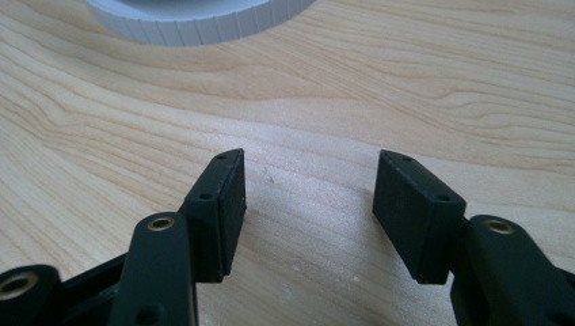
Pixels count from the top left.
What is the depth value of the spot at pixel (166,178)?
12.0 centimeters or so.
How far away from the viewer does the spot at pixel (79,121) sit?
13.8 centimeters from the camera.
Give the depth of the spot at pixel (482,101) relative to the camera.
Approximately 13.2 centimeters.
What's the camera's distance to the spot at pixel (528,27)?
Approximately 15.4 centimeters.
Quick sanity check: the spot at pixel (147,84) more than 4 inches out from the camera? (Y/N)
Y
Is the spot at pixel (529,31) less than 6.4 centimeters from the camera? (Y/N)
N
